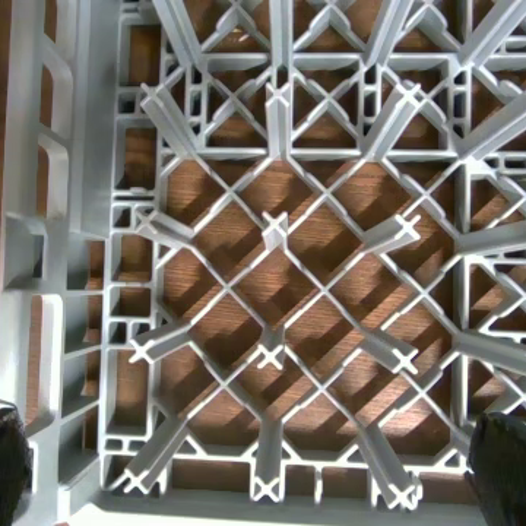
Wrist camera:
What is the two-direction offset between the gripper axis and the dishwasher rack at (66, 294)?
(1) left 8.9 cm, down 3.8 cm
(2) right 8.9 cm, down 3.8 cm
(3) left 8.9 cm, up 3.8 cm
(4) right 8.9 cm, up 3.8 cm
(1)

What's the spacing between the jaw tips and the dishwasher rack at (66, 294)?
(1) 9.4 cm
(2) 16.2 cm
(2)

